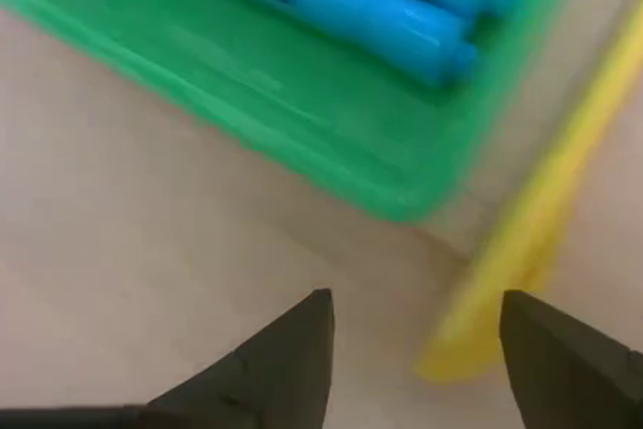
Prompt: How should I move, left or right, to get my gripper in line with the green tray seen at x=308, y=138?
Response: Left.

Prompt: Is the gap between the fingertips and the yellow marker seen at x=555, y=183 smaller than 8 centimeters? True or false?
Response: True.

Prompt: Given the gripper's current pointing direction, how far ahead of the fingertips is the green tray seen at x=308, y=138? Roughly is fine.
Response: Approximately 4 centimeters.

